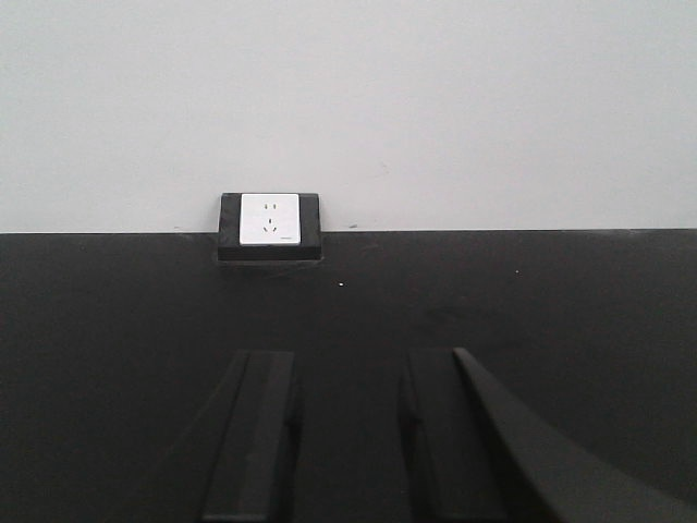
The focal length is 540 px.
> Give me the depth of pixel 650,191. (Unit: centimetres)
Somewhere near 90.5 centimetres.
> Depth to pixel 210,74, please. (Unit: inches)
The camera is 29.4 inches from pixel 210,74.
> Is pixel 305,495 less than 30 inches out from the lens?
yes
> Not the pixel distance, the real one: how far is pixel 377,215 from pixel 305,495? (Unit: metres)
Around 0.505 metres, point to point.
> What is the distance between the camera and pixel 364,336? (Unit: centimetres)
65.2 centimetres from the camera.
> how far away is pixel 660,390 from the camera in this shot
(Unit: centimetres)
Around 59.2 centimetres.
